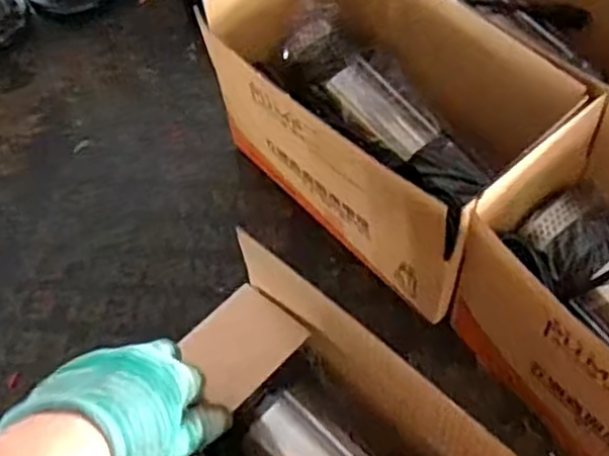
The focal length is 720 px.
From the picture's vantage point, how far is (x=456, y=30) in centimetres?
68.1

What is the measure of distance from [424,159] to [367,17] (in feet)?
0.646

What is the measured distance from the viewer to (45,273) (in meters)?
0.818

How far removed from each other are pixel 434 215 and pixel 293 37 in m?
0.297

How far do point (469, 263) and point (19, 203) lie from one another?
0.543m

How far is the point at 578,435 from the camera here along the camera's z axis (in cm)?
61.2

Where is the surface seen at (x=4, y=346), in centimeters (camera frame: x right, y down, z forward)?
(-29.9, 11.7, 77.0)

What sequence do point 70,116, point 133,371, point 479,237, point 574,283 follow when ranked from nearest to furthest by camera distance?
point 133,371 → point 479,237 → point 574,283 → point 70,116

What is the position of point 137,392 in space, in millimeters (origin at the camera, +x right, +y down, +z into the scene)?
(-98, 97, 449)

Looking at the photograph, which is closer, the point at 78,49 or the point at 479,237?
the point at 479,237

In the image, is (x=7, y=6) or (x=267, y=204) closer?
(x=267, y=204)

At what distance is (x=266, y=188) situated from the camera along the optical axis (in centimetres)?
84.8

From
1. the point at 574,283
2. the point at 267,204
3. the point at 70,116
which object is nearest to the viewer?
the point at 574,283

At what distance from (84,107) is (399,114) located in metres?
0.421

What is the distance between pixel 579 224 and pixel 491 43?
185 millimetres

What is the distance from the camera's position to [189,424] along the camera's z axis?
1.599 ft

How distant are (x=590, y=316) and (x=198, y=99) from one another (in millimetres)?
551

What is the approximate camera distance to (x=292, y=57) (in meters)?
0.779

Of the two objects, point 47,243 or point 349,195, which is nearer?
point 349,195

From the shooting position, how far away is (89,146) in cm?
90.5

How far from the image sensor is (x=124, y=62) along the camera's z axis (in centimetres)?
97.5

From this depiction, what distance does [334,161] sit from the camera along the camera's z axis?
2.117 ft

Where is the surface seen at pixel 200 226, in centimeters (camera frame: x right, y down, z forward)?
(-11.5, -0.3, 83.4)
